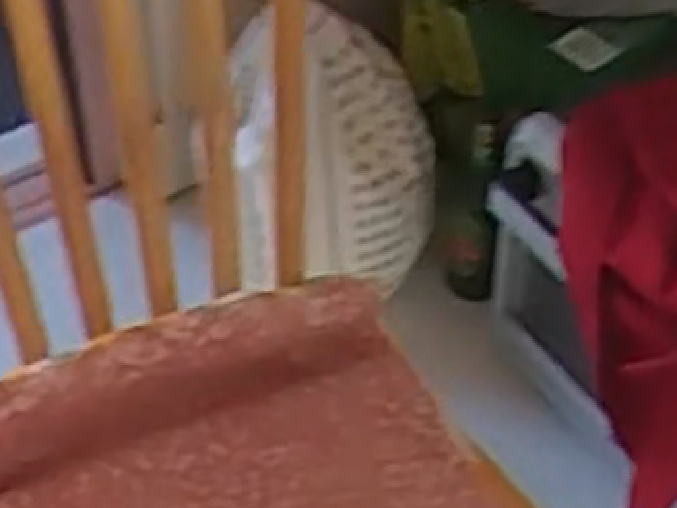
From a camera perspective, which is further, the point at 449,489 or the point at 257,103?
the point at 257,103

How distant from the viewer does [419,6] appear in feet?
4.957

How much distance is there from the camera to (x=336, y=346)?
0.945 m

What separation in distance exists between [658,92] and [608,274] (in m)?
0.260

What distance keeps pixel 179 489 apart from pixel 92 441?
63 millimetres

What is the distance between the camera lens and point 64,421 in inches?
34.94

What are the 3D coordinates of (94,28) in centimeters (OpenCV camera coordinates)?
(-21.9, -20.2, 128.9)

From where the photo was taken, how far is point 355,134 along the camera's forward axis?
4.736 feet

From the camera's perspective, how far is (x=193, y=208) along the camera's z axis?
1.648 m

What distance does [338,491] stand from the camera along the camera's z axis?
3.003 feet

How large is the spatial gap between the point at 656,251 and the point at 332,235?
0.445 meters

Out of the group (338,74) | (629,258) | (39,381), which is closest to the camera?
(39,381)

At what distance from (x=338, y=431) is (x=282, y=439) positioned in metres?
0.037

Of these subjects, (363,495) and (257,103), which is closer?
(363,495)

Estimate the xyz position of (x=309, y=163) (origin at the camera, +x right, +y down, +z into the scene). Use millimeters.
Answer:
(-30, -93, 1482)

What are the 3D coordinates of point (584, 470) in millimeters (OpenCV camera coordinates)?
(247, 217, 1444)

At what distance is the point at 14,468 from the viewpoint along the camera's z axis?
88.3 centimetres

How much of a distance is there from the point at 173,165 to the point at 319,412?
0.736 metres

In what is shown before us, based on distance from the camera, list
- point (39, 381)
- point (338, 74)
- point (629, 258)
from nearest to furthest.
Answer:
1. point (39, 381)
2. point (629, 258)
3. point (338, 74)

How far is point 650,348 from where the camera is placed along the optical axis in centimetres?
116.2

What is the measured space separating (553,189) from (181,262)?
0.562 meters

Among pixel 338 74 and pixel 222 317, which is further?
pixel 338 74

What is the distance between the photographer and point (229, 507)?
2.979 ft
